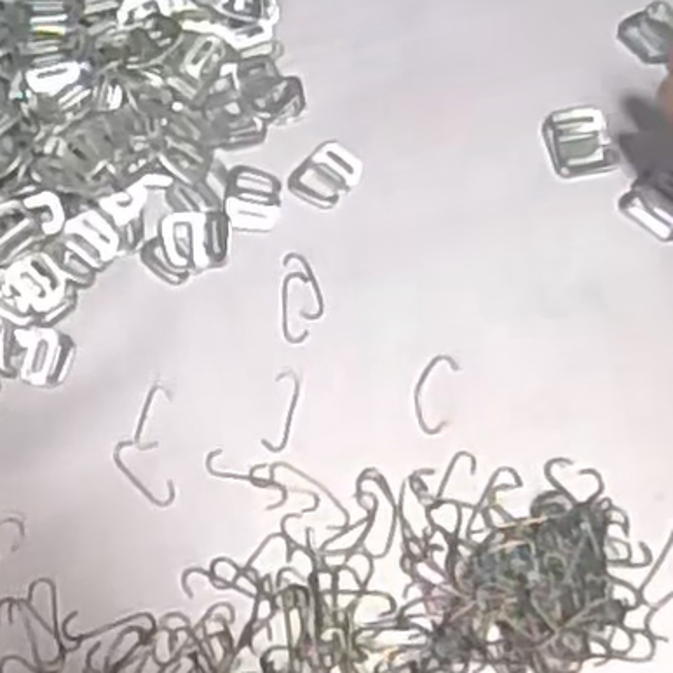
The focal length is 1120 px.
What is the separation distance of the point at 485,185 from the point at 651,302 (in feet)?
0.308

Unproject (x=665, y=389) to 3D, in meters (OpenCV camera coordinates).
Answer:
(0.147, 0.023, 0.534)

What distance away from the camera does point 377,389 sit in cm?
51.3

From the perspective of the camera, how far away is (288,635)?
0.469 metres

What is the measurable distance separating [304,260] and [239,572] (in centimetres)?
14.7

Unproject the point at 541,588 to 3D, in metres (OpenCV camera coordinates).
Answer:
(0.083, 0.103, 0.483)

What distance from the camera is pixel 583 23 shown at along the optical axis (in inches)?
23.74

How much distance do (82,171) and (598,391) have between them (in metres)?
0.256

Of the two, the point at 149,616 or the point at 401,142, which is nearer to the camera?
the point at 149,616

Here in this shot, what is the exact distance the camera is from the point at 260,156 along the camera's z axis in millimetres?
544

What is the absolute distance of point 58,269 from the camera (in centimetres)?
49.6

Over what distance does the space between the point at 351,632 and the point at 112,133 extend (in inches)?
9.75

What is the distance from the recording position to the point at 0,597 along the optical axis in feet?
1.489

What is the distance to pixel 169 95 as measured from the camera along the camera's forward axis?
53.6cm

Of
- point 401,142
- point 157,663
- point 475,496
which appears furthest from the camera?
point 401,142

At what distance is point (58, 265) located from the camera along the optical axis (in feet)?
1.633

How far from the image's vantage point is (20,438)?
0.478 metres

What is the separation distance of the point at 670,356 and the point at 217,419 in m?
0.210

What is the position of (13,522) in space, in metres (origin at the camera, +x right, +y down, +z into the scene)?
(-0.136, 0.078, 0.465)

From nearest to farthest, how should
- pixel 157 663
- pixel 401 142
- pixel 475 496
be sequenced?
pixel 157 663 → pixel 475 496 → pixel 401 142

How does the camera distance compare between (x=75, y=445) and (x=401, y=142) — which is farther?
(x=401, y=142)

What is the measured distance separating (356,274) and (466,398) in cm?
7.6

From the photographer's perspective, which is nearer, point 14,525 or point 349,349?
point 14,525
